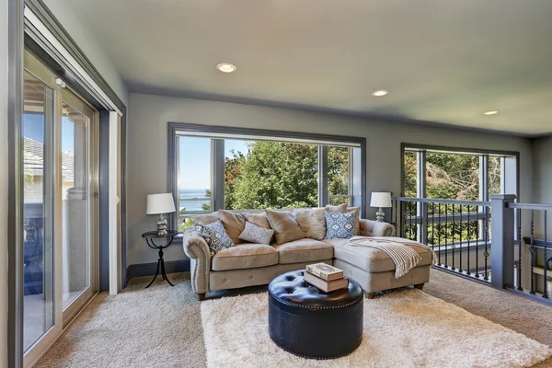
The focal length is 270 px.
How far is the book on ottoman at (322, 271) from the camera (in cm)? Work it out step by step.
Edges: (307, 264), (341, 278)
Real span ~ 27.2 cm
Span in the image = sqrt((341 - 307)**2 + (278 - 264)**2) = 37 px
Distance = focal length * real span / span in the image = 270 * 27.2 / 37 = 198.5 cm
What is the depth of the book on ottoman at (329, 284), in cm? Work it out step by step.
Edges: (303, 278), (348, 285)
Real span ~ 33.2 cm
Span in the image = sqrt((348 - 303)**2 + (285 - 278)**2) = 46 px
Distance = focal length * real span / span in the image = 270 * 33.2 / 46 = 194.9 cm
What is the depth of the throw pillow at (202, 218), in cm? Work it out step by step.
Edges: (191, 220), (218, 216)
Real span ~ 33.5 cm
Span in the image = sqrt((218 - 191)**2 + (220 - 216)**2) = 27 px
Distance = focal length * real span / span in the image = 270 * 33.5 / 27 = 335.0 cm
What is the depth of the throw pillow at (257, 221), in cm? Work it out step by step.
Edges: (243, 213), (271, 228)
Real span ~ 40.4 cm
Span in the image = sqrt((271 - 243)**2 + (228 - 213)**2) = 32 px
Distance = focal length * real span / span in the image = 270 * 40.4 / 32 = 340.9 cm
